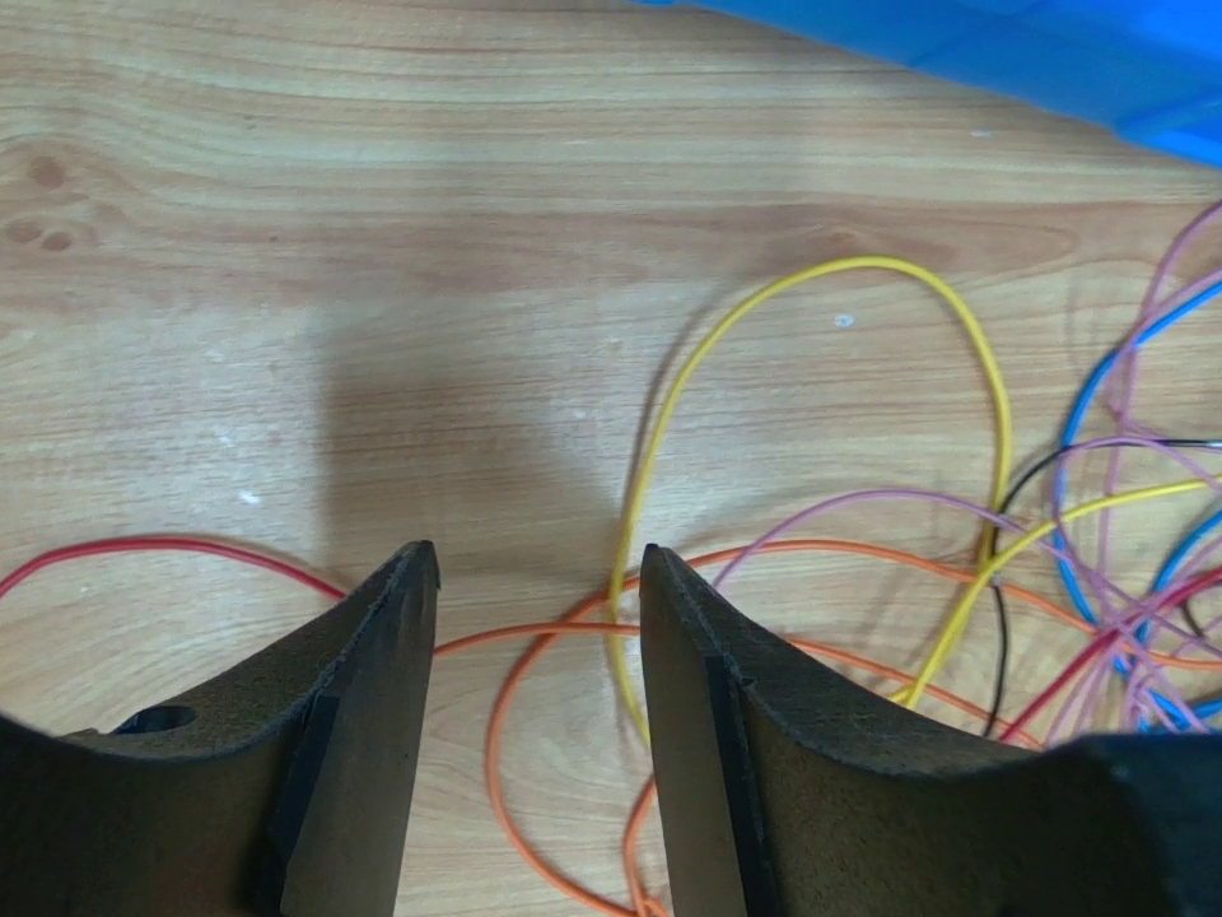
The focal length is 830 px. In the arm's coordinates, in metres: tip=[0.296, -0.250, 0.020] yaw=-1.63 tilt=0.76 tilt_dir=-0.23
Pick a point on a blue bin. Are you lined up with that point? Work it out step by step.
Blue bin: at (1206, 74)
Where the gripper would land if lowered straight down: (528, 556)
Offset right in the image ≈ 0.087 m
Offset up in the image ≈ 0.077 m
Image right, in the arm's axes = (cos(yaw), sin(yaw)) = (cos(-1.63), sin(-1.63)) = (-0.059, -0.998)
Image up, in the arm's axes = (-sin(yaw), cos(yaw)) = (0.998, -0.059)
Move = offset right × image right + offset up × image up = 0.087 × (-0.059, -0.998) + 0.077 × (0.998, -0.059) = (0.072, -0.091) m
Target = tip + move = (0.296, -0.250) + (0.072, -0.091) = (0.368, -0.341) m
Length of the move = √(0.072² + (-0.091)²) = 0.116 m
Lined up (within 0.02 m)? 0.116 ≥ 0.02, so no
